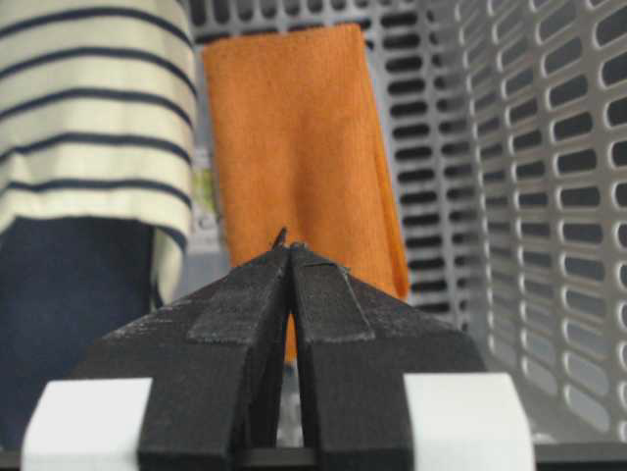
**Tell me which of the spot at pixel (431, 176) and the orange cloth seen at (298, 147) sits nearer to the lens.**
orange cloth seen at (298, 147)

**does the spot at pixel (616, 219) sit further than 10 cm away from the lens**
Yes.

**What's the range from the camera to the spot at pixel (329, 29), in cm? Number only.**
26.5

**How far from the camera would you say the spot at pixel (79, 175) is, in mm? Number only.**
243

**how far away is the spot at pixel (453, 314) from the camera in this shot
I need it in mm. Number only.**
384

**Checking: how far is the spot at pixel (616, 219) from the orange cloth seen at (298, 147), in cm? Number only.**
13.3

